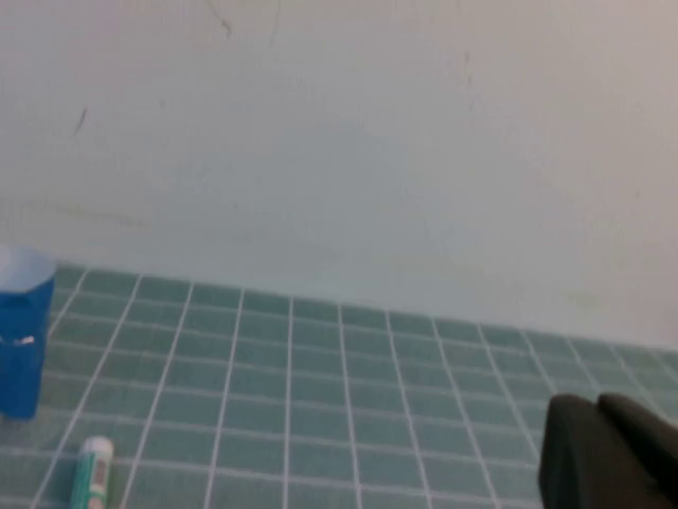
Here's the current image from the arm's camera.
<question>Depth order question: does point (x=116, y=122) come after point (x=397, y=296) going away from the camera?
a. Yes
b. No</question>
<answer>b</answer>
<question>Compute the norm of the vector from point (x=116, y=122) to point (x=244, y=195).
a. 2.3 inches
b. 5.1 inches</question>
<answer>b</answer>
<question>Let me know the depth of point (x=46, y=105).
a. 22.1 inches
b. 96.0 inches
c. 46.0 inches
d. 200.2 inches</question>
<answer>a</answer>
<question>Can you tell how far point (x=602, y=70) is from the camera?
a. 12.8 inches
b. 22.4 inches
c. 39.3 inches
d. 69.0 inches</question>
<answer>b</answer>
